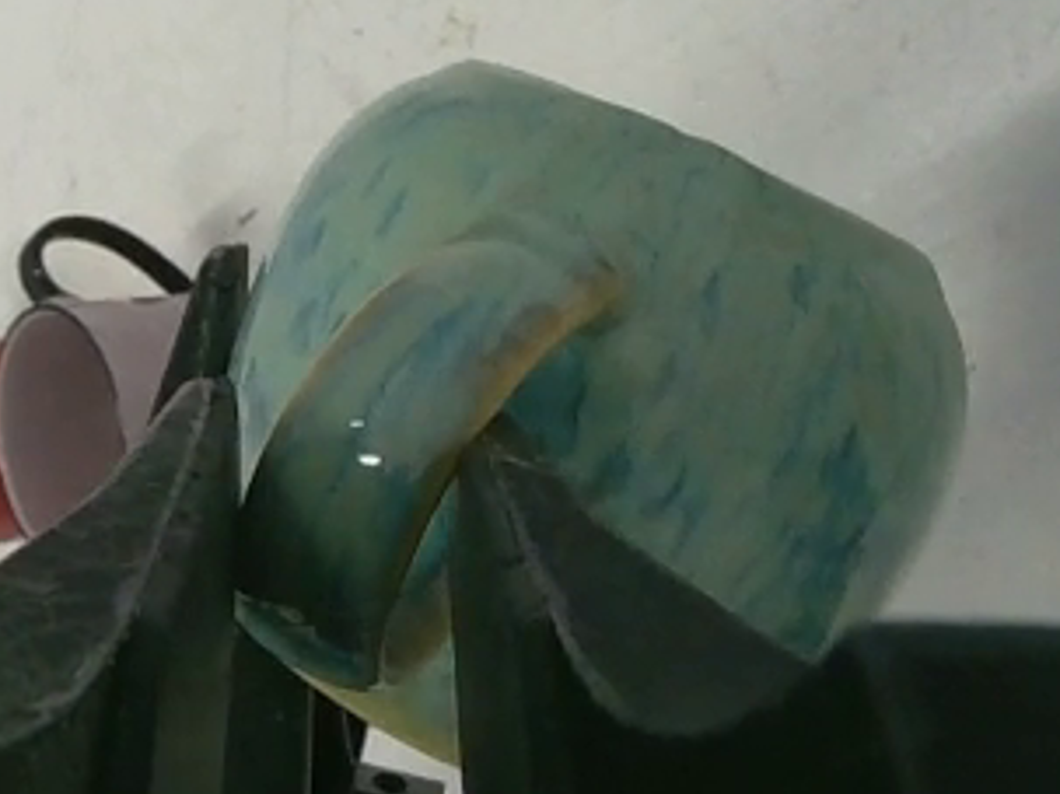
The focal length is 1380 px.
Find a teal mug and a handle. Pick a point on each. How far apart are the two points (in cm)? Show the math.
Teal mug: pixel (722, 355), depth ~ 16.5 cm
Handle: pixel (341, 582), depth ~ 13.2 cm
Offset across the image ~ 4.9 cm
Depth offset = 16.5 - 13.2 = 3.3 cm
Total distance = sqrt(offset across the image**2 + depth offset**2) = sqrt(4.9**2 + 3.3**2) = 5.9 cm
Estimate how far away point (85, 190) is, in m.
0.596
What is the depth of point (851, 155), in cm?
33.5
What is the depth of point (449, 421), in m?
0.135
